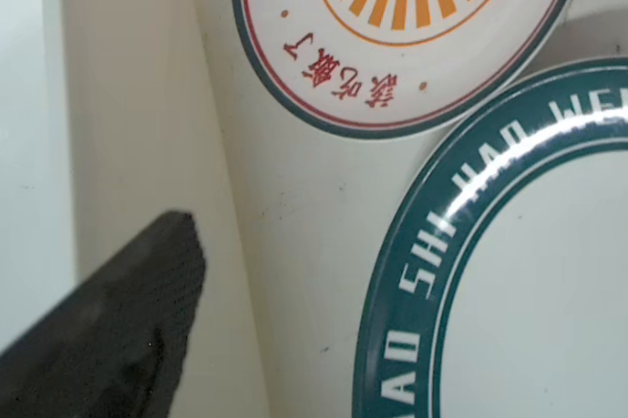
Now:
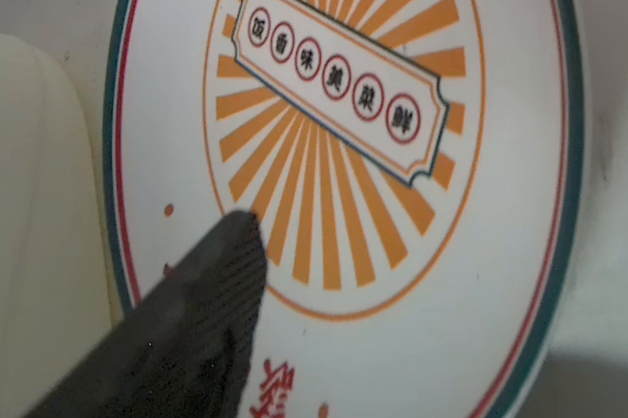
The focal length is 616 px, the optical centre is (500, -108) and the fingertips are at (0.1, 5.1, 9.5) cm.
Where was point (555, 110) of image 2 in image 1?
out of view
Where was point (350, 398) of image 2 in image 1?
[438, 74]
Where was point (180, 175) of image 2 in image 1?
out of view
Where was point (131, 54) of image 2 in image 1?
out of view
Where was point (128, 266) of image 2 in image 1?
[257, 46]
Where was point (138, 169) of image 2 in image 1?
out of view
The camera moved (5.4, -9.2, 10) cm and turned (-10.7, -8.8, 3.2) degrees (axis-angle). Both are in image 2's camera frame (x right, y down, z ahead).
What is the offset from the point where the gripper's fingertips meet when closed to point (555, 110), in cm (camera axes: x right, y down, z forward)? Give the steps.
In image 1: out of view, so can't triangulate
Depth ≈ 13.6 cm
Right of the camera ≈ 1.2 cm
Down from the camera ≈ 4.5 cm
Offset = (right, down, depth) − fingertips = (1.2, 4.5, 13.6) − (0.1, 5.1, 9.5) = (1.1, -0.6, 4.1) cm
Would the fingertips close on that exact spot? no
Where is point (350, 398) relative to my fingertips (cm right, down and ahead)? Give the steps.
In image 1: (438, 74)
Lens distortion: small
Without the rotation = (438, 74) rotated by (10.7, 8.8, -3.2) degrees = (540, -46)
Shift in y = -46 − 398 = -444 px
Pixels from centre = -46 − (-108) = 62 px
Depth = (focal length × move down − pixels from centre × move ahead) / shift = (616 × (-9.2) − 62 × 10) / (-444) = (-5667.2 − 620) / (-444) = -6287.2 / (-444) = 14.2 cm
Right of the camera ≈ -3.5 cm
Down from the camera ≈ 10.9 cm
Offset = (right, down, depth) − fingertips = (-3.5, 10.9, 14.2) − (0.1, 5.1, 9.5) = (-3.6, 5.8, 4.7) cm
Would the fingertips close on that exact spot? no
